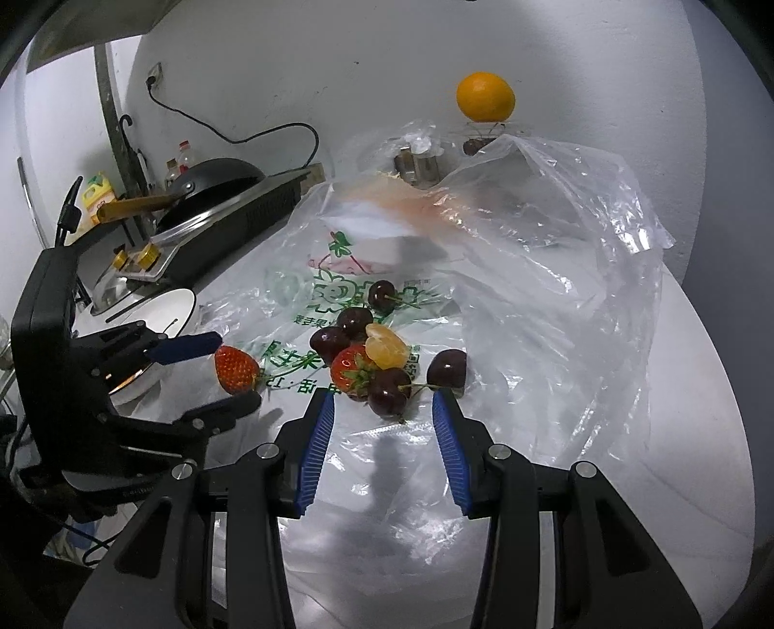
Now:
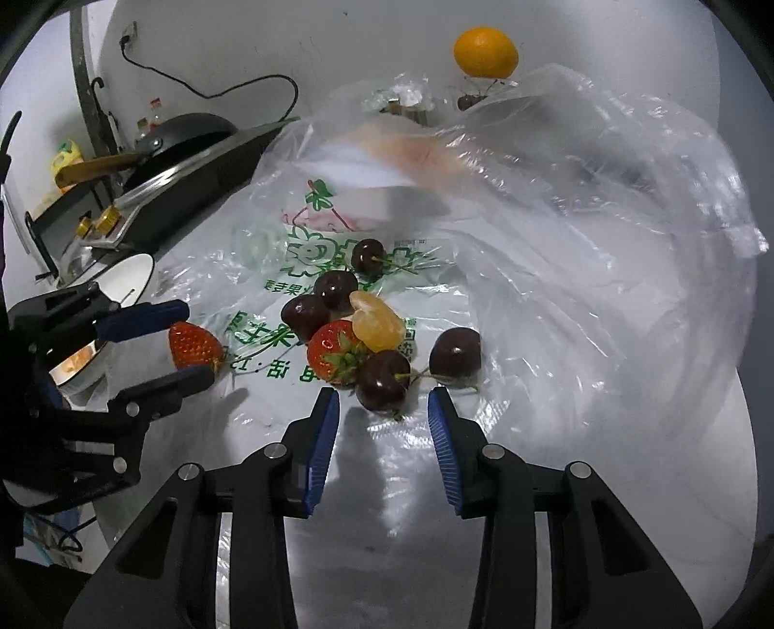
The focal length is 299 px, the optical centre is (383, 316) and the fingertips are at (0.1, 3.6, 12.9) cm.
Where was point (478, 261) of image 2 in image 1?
[468, 295]
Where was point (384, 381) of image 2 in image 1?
[390, 391]
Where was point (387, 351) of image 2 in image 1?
[393, 369]
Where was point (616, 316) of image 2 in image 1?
[577, 329]
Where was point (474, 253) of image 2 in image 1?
[466, 288]
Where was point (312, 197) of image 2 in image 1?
[334, 245]
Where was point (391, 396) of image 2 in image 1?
[396, 403]
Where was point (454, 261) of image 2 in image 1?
[451, 296]
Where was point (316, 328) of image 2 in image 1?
[338, 352]
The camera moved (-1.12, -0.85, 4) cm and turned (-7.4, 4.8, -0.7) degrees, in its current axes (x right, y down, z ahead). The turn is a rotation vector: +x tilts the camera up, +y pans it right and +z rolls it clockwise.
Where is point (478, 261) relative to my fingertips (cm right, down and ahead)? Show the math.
In image 1: (468, 295)
Lens distortion: small
Corrected for the turn = (468, 295) rotated by (7.4, -4.8, 0.7) degrees = (443, 257)
Shift in x = 443 - 478 = -35 px
Pixels from centre = 443 - 383 = 60 px
Depth = (focal length * move right - pixels from centre * move ahead) / shift = (299 * (-1.12) - 60 * 4) / (-35) = (-334.88 - 240) / (-35) = -574.88 / (-35) = 16.4 cm
Right of the camera ~ 5.5 cm
Down from the camera ~ -3.2 cm
From the fingertips = (right, down, depth) - fingertips = (5.5, -3.2, 16.4) - (0.1, 3.6, 12.9) = (5.4, -6.8, 3.5) cm
Is that point where the fingertips would close? no
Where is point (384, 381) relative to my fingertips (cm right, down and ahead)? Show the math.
In image 1: (390, 391)
Lens distortion: small
Corrected for the turn = (390, 391) rotated by (7.4, -4.8, 0.7) degrees = (364, 351)
Shift in y = 351 - 381 = -30 px
Pixels from centre = 351 - 316 = 35 px
Depth = (focal length * move down - pixels from centre * move ahead) / shift = (299 * (-0.85) - 35 * 4) / (-30) = (-254.15 - 140) / (-30) = -394.15 / (-30) = 13.1 cm
Right of the camera = (x - centre x) * depth / focal length = (384 - 383) * 13.1 / 299 = 0.0 cm
Down from the camera = (y - centre y) * depth / focal length = (381 - 316) * 13.1 / 299 = 2.8 cm
From the fingertips = (right, down, depth) - fingertips = (0.0, 2.8, 13.1) - (0.1, 3.6, 12.9) = (-0.1, -0.8, 0.2) cm
Is that point where the fingertips would close? yes
